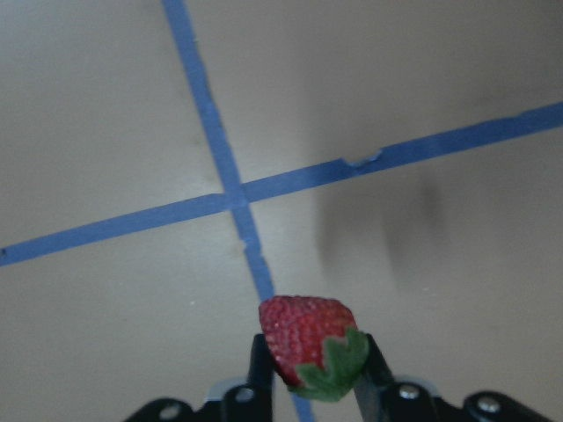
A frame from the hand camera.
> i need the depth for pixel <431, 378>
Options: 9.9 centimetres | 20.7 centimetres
20.7 centimetres
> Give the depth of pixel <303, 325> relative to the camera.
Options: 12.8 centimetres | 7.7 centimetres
12.8 centimetres
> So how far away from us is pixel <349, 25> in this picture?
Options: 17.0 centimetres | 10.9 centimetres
17.0 centimetres
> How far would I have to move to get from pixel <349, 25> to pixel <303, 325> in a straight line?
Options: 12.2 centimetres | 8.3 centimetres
12.2 centimetres
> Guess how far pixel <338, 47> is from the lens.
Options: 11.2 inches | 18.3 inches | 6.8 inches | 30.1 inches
6.8 inches
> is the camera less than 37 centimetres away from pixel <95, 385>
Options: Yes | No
Yes
